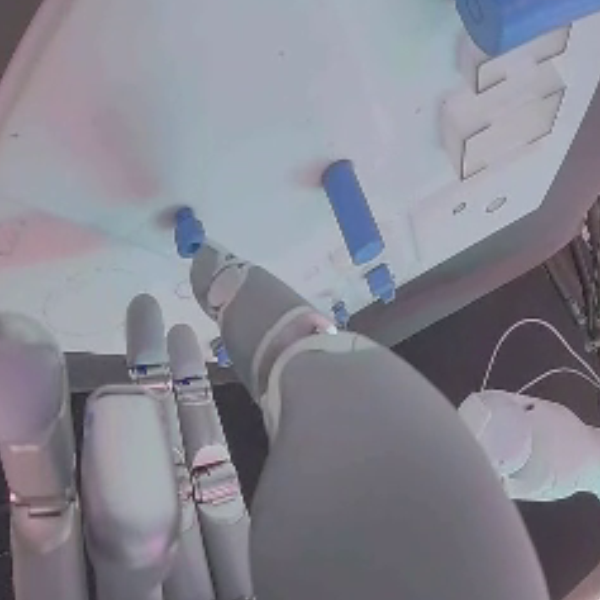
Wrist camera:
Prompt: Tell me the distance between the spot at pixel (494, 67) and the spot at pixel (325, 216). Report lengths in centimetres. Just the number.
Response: 11.5

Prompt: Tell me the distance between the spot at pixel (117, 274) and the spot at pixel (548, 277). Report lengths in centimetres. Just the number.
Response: 85.9

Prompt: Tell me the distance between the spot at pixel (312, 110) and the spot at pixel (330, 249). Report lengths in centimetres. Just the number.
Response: 12.3

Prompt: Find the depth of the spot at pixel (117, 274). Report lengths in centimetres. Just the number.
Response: 17.6

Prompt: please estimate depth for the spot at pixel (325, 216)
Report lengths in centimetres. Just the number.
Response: 21.1

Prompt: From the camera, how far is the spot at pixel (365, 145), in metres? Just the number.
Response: 0.170

